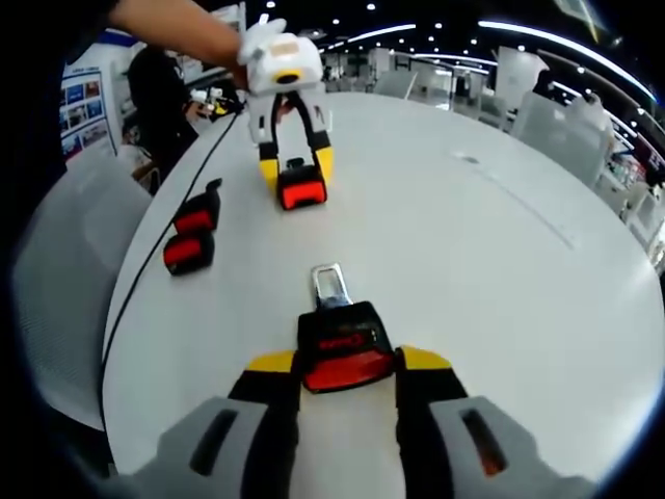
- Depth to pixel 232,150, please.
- 43.4 centimetres.
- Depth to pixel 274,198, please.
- 25.2 centimetres.
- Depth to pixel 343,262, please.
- 17.7 centimetres.
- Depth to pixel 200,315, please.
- 14.5 centimetres.
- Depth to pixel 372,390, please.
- 10.8 centimetres.
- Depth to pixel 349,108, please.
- 71.6 centimetres.
